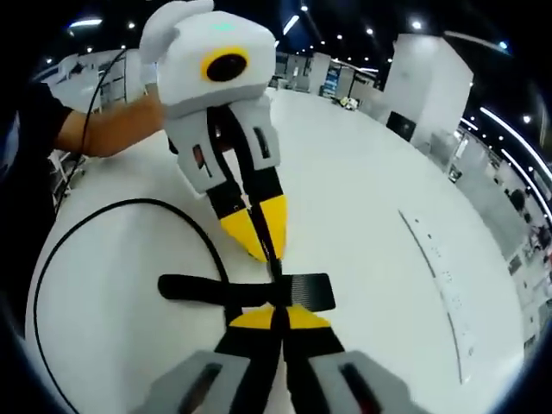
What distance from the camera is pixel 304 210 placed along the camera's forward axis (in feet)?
0.697

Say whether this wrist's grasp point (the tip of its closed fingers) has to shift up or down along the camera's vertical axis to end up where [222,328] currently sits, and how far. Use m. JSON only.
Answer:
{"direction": "down", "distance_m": 0.024}

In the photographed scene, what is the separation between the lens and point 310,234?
0.614 ft

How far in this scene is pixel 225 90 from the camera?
0.253 feet

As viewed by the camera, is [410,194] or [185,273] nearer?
[185,273]

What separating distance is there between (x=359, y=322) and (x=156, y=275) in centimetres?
17.8

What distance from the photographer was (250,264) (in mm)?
152

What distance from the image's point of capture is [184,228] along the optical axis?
16.5cm

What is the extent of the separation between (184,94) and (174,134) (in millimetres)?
35

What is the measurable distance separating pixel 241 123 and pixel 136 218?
0.158m

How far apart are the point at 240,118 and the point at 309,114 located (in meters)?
0.627

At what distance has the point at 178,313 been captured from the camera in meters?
0.109

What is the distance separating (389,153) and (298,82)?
586.6 cm

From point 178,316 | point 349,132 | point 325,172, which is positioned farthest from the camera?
point 349,132

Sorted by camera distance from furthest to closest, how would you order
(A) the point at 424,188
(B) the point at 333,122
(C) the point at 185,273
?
(B) the point at 333,122
(A) the point at 424,188
(C) the point at 185,273

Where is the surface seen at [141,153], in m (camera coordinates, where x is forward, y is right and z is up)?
(0.257, -0.260, 0.123)

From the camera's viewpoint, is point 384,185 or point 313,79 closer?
point 384,185

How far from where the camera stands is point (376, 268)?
0.548 feet

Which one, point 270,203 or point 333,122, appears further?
point 333,122

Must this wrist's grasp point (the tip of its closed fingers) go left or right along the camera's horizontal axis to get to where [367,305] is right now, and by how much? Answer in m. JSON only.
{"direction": "right", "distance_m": 0.069}

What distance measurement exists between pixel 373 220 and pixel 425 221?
0.442 ft

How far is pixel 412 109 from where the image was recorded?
5.610 feet

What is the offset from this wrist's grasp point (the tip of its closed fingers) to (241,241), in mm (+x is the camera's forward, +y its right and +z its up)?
(6, -39, 38)

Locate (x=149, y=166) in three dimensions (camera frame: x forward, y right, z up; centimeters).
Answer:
(23.2, -21.0, 8.5)

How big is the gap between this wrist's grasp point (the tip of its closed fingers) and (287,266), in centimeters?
3.2

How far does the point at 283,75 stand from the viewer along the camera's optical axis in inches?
179.44

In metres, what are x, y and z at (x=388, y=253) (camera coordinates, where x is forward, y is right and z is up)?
(0.184, 0.130, -0.041)
